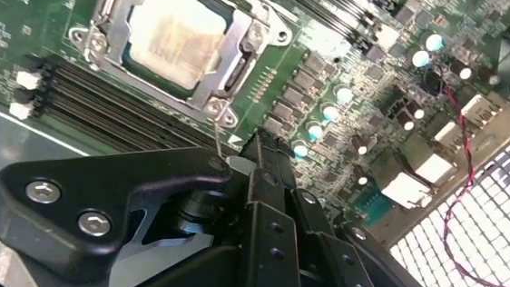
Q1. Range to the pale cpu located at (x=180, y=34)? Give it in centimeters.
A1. About 18.1 centimeters.

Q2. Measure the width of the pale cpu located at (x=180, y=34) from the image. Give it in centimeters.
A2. About 4.4 centimeters.

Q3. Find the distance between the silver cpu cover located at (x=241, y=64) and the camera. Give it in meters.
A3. About 0.191 meters.

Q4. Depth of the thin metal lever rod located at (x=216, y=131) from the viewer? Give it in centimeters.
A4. About 21.7 centimeters.

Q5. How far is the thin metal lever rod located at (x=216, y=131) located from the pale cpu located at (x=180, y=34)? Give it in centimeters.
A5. About 6.0 centimeters.

